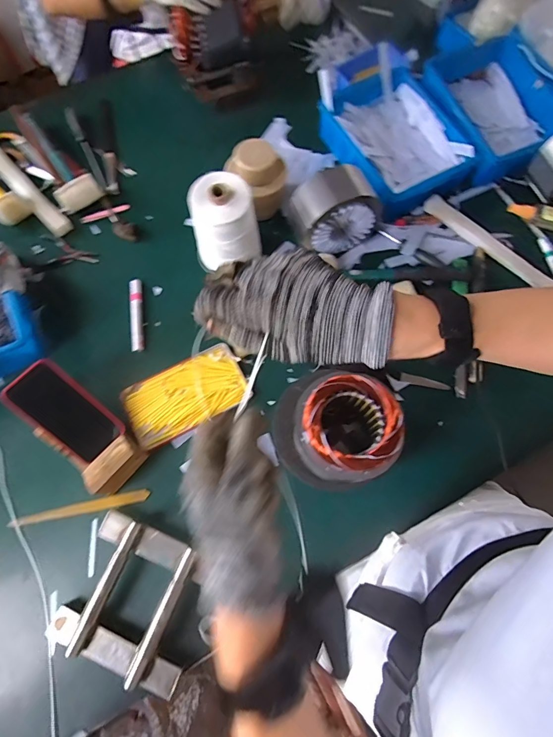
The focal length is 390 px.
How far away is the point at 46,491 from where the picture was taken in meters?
0.65

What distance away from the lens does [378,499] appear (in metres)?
0.73

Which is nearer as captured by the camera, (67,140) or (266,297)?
(266,297)

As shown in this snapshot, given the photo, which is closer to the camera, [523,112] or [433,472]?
[433,472]

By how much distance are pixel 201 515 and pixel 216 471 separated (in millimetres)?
30

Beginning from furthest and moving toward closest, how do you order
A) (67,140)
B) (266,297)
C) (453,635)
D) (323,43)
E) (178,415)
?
(323,43) → (67,140) → (178,415) → (453,635) → (266,297)

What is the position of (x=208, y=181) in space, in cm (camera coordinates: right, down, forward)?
(-10.4, -28.8, 60.3)

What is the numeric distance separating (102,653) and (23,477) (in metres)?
0.29

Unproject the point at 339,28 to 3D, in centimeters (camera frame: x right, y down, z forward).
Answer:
(14.9, -80.4, 92.9)

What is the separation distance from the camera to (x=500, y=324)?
273 mm

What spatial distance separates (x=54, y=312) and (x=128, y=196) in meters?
0.28

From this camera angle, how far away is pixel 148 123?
0.87 meters

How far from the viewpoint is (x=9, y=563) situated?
587 mm

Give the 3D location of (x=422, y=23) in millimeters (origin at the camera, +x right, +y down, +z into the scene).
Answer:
(322, -762, 866)

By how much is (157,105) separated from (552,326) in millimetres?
925

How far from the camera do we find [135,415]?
0.65 metres

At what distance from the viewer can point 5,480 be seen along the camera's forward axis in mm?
628

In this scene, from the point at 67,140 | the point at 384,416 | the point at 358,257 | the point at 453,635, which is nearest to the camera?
the point at 453,635

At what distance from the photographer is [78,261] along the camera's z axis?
0.75m

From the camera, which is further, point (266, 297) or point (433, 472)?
point (433, 472)

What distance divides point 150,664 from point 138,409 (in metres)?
0.35

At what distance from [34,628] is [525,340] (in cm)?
70.2

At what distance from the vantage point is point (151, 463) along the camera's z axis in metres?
0.64
